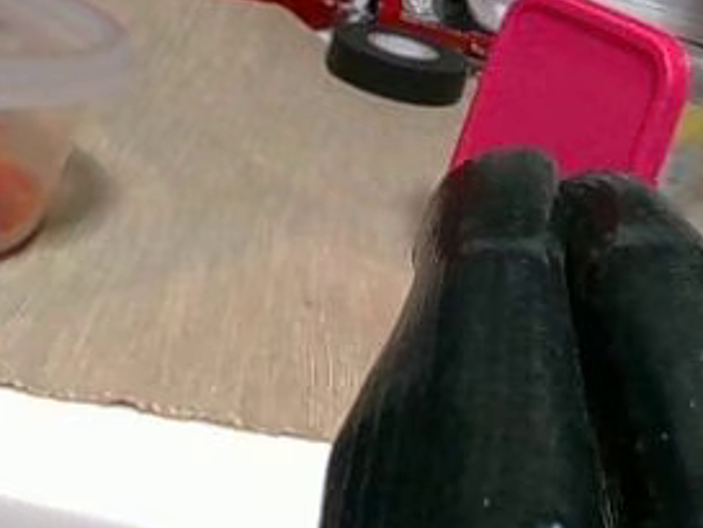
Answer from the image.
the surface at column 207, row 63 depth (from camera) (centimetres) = 45.3
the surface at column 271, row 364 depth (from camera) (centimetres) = 25.4
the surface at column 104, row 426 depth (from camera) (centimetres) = 22.5
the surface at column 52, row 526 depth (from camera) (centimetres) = 20.9
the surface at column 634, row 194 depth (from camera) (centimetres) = 8.5
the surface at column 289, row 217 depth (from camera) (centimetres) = 32.9
